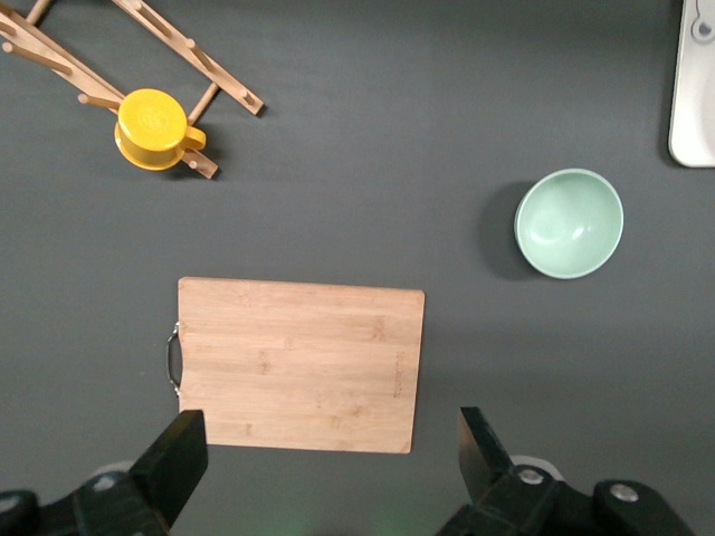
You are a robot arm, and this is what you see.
object width the cutting board seen at (296, 365)	325 mm.
the cutting board seen at (296, 365) depth from viewpoint	600 mm.
